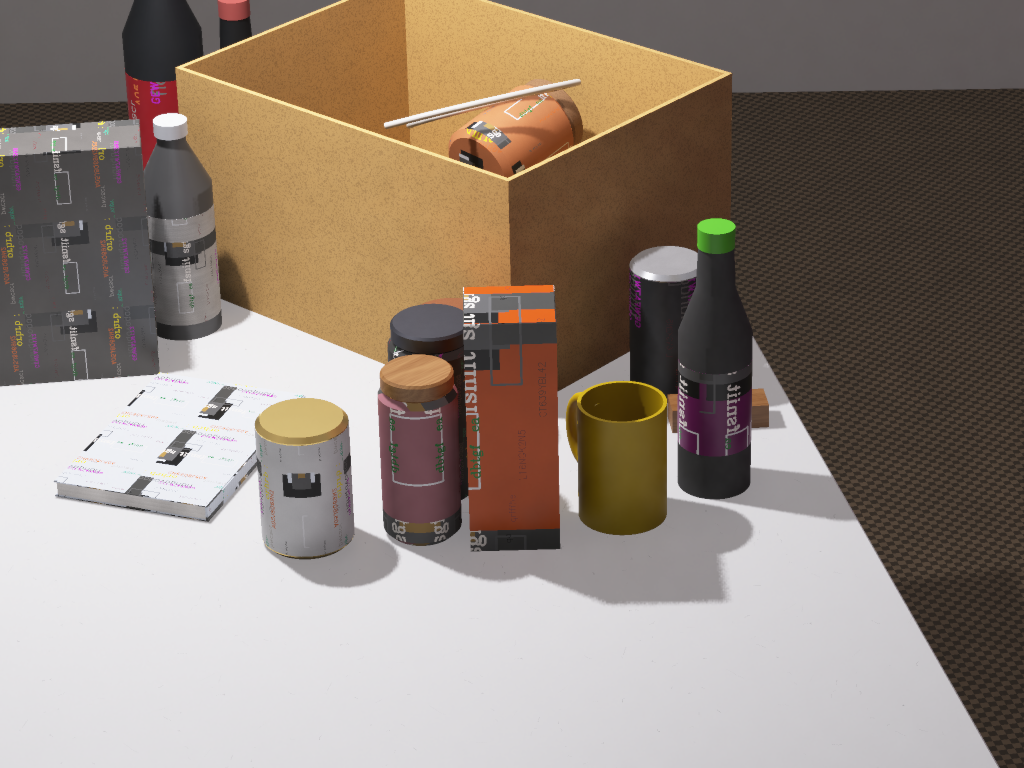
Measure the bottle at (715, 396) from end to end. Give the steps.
True size: about 23.6 cm
Edges: (715, 218), (715, 498)
Apparent size = 498 - 218 = 280 px
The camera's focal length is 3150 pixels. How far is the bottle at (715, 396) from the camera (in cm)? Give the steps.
Depth = focal length * true size / apparent size = 3150 * 23.6 / 280 = 265.5 cm
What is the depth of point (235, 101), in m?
2.792
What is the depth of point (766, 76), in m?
5.526
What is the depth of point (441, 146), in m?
3.074
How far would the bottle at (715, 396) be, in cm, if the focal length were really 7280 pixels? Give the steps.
Depth = focal length * true size / apparent size = 7280 * 23.6 / 280 = 613.6 cm
